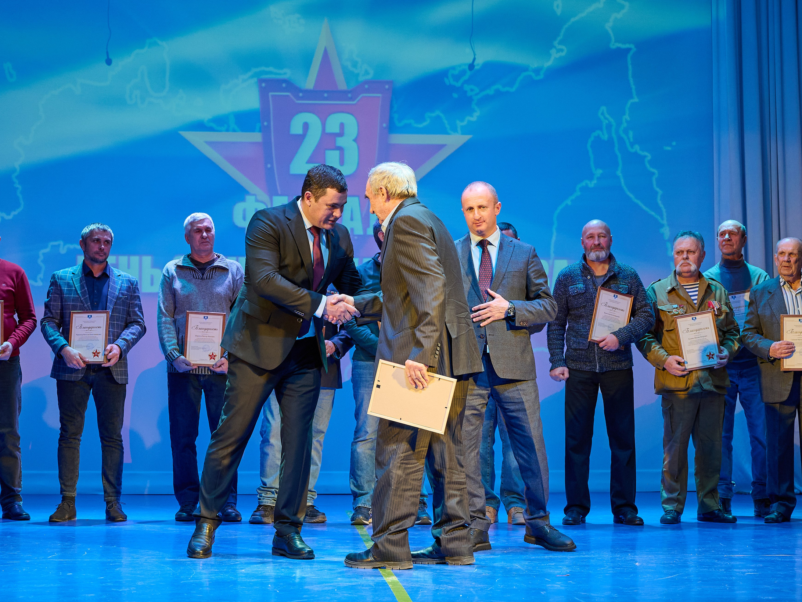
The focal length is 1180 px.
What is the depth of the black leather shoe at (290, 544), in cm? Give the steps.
Edges: (271, 549), (313, 551)
Actual span across the view ≈ 18.7 cm
Span in pixels = √((313 − 271)² + (551 − 549)²) = 42 px
Distance from the camera = focal length × actual span ÷ span in pixels = 1180 × 18.7 ÷ 42 = 525.4 cm
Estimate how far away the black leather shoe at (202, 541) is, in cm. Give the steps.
Edges: (200, 519), (193, 558)
Actual span across the view ≈ 17.8 cm
Span in pixels = √((200 − 193)² + (558 − 519)²) = 40 px
Distance from the camera = focal length × actual span ÷ span in pixels = 1180 × 17.8 ÷ 40 = 525.1 cm
